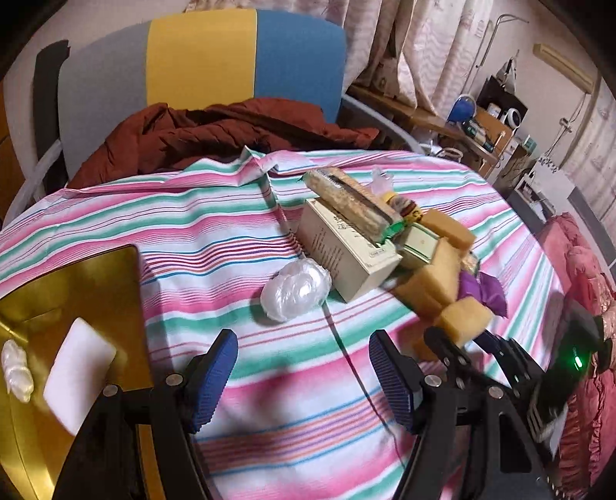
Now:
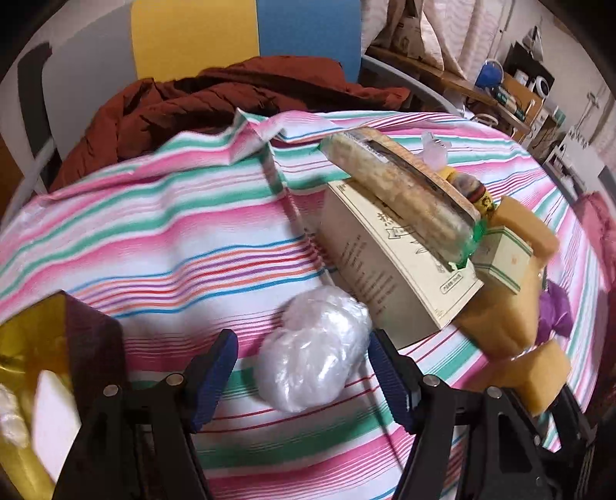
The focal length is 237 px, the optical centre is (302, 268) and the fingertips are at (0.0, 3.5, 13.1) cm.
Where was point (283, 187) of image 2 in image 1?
[276, 203]
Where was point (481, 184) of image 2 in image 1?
[412, 203]
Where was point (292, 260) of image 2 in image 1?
[281, 247]
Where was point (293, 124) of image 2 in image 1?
[283, 161]
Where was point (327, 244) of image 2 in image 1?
[303, 238]
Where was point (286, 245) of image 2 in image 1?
[277, 238]
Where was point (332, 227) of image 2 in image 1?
[307, 227]
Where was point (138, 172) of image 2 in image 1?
[167, 183]
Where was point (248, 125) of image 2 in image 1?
[252, 159]
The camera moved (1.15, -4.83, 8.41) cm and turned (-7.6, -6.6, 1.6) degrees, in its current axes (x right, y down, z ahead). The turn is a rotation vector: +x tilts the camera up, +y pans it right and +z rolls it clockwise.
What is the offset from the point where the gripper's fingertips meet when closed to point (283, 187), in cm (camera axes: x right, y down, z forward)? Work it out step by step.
Match in image 1: (276, 203)
Lens distortion: too large to triangulate
Depth by eye ≈ 17.6 cm
Right of the camera ≈ -1.5 cm
Down from the camera ≈ -6.3 cm
Offset = (right, down, depth) − fingertips = (-1.5, -6.3, 17.6) − (0.0, 3.5, 13.1) = (-1.5, -9.8, 4.5) cm
Between the fingers? no
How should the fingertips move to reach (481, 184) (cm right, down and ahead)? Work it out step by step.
Match in image 1: (412, 203)
Lens distortion: too large to triangulate
Depth by eye ≈ 14.9 cm
Right of the camera ≈ 15.2 cm
Down from the camera ≈ -7.1 cm
Offset = (right, down, depth) − fingertips = (15.2, -7.1, 14.9) − (0.0, 3.5, 13.1) = (15.2, -10.6, 1.8) cm
Between the fingers? no
